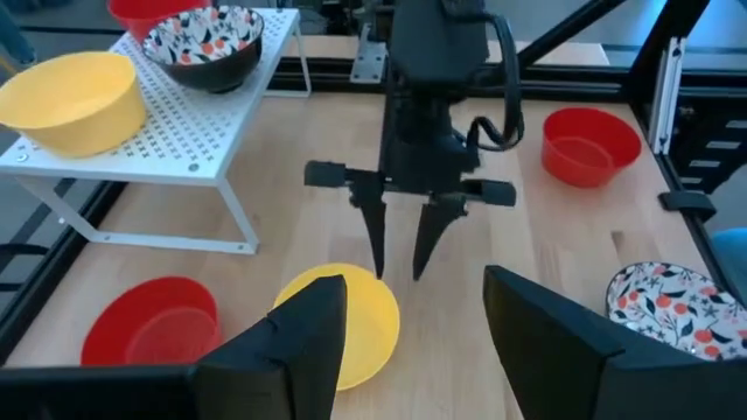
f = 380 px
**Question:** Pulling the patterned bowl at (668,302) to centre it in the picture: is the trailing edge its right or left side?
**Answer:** right

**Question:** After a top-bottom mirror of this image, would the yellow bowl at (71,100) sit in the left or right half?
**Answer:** left

